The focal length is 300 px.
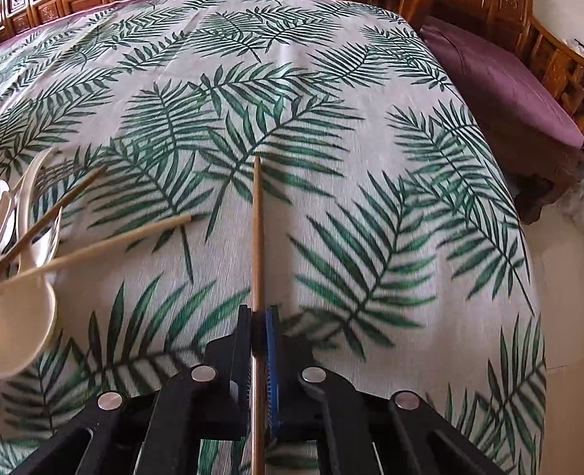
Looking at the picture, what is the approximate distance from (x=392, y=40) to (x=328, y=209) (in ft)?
0.983

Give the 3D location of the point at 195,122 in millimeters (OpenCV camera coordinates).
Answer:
(-65, -80, 188)

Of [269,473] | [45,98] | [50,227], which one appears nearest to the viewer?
[269,473]

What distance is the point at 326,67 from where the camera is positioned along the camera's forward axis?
0.795 ft

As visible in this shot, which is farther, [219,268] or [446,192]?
[446,192]

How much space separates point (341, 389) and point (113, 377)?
100 mm

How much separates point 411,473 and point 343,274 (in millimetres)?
100

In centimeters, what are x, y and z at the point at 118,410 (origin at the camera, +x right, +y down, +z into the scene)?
(-4.3, 4.5, 5.8)

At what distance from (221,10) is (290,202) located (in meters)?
0.350

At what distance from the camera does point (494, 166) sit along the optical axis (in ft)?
0.660

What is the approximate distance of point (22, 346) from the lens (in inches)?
3.63

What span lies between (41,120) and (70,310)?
0.666 feet

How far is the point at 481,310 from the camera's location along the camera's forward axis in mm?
138

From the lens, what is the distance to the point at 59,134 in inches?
7.03

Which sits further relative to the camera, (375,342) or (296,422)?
(375,342)

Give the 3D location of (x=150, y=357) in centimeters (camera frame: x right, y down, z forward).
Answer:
(-6.1, 5.3, 11.2)

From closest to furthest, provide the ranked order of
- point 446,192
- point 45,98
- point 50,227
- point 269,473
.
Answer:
point 269,473 < point 50,227 < point 446,192 < point 45,98

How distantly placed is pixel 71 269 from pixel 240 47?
0.823ft

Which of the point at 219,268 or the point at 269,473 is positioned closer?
the point at 269,473

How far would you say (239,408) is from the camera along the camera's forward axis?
69 mm

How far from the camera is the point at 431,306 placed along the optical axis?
0.137m

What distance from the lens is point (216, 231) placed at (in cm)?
14.7

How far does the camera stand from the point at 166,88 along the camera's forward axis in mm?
211
